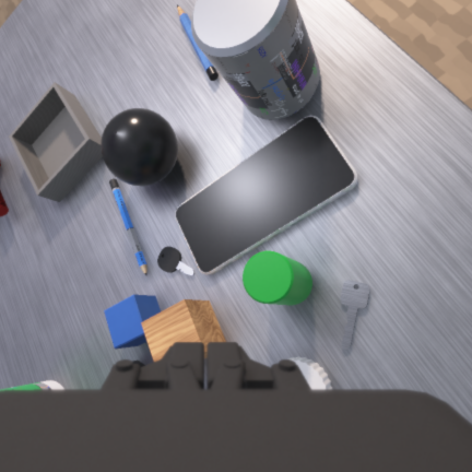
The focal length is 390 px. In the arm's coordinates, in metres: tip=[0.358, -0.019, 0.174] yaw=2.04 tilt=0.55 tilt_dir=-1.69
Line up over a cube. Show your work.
Cube: at (130, 319)
Spot straight below the gripper: (325, 332)
Error right in the picture ≈ -0.166 m
Error up in the picture ≈ 0.010 m
Picture right, in the arm's axes = (cos(yaw), sin(yaw)) = (cos(2.04), sin(2.04)) = (-0.452, 0.892)
Picture up, in the arm's axes = (-sin(yaw), cos(yaw)) = (-0.892, -0.452)
Move = error right · picture right + error up · picture up = -0.166 · (-0.452, 0.892) + 0.010 · (-0.892, -0.452) = (0.066, -0.153) m
Goal = tip + move = (0.358, -0.019) + (0.066, -0.153) = (0.424, -0.172) m
Distance to move = √(0.066² + (-0.153)²) = 0.167 m
Lined up before moving (within 0.02 m)? 0.167 ≥ 0.02, so no
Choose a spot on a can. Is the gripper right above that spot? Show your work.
Can: at (257, 37)
Spot straight below the gripper: (325, 332)
Error right in the picture ≈ -0.014 m
Error up in the picture ≈ 0.196 m
Picture right, in the arm's axes = (cos(yaw), sin(yaw)) = (cos(2.04), sin(2.04)) = (-0.452, 0.892)
Picture up, in the arm's axes = (-sin(yaw), cos(yaw)) = (-0.892, -0.452)
Move = error right · picture right + error up · picture up = -0.014 · (-0.452, 0.892) + 0.196 · (-0.892, -0.452) = (-0.169, -0.101) m
Goal = tip + move = (0.358, -0.019) + (-0.169, -0.101) = (0.189, -0.120) m
Distance to move = √((-0.169)² + (-0.101)²) = 0.197 m
Lined up (within 0.02 m)? 0.197 ≥ 0.02, so no
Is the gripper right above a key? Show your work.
Key: at (353, 305)
Spot straight below the gripper: (325, 332)
Error right in the picture ≈ 0.022 m
Error up in the picture ≈ 0.021 m
Picture right, in the arm's axes = (cos(yaw), sin(yaw)) = (cos(2.04), sin(2.04)) = (-0.452, 0.892)
Picture up, in the arm's axes = (-sin(yaw), cos(yaw)) = (-0.892, -0.452)
Move = error right · picture right + error up · picture up = 0.022 · (-0.452, 0.892) + 0.021 · (-0.892, -0.452) = (-0.029, 0.010) m
Goal = tip + move = (0.358, -0.019) + (-0.029, 0.010) = (0.329, -0.009) m
Distance to move = √((-0.029)² + 0.010²) = 0.031 m
Lined up (within 0.02 m)? 0.031 ≥ 0.02, so no
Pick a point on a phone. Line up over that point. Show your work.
Phone: at (264, 195)
Spot straight below the gripper: (325, 332)
Error right in the picture ≈ -0.045 m
Error up in the picture ≈ 0.119 m
Picture right, in the arm's axes = (cos(yaw), sin(yaw)) = (cos(2.04), sin(2.04)) = (-0.452, 0.892)
Picture up, in the arm's axes = (-sin(yaw), cos(yaw)) = (-0.892, -0.452)
Move = error right · picture right + error up · picture up = -0.045 · (-0.452, 0.892) + 0.119 · (-0.892, -0.452) = (-0.086, -0.094) m
Goal = tip + move = (0.358, -0.019) + (-0.086, -0.094) = (0.272, -0.113) m
Distance to move = √((-0.086)² + (-0.094)²) = 0.127 m
Lined up before moving (within 0.02 m)? 0.127 ≥ 0.02, so no
